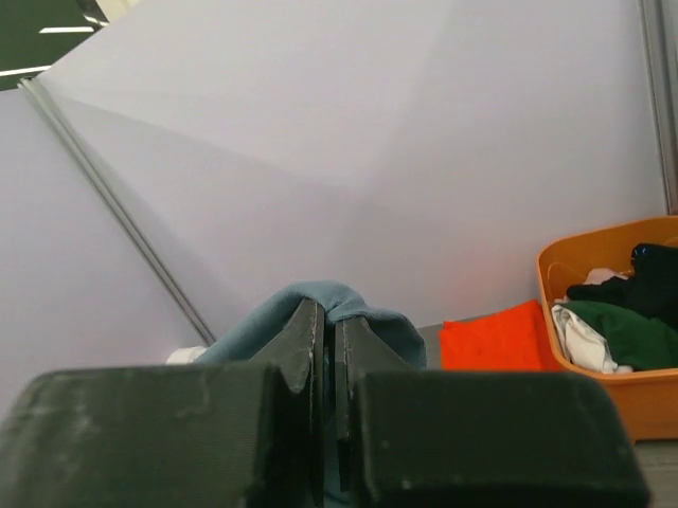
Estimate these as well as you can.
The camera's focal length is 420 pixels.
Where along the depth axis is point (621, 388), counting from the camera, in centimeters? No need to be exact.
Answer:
53 cm
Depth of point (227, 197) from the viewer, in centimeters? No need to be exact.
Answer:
101 cm
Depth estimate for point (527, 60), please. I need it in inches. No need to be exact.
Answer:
28 in
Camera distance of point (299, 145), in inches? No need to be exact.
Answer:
35 in
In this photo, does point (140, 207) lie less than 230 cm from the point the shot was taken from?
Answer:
yes
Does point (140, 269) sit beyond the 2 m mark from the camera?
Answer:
no
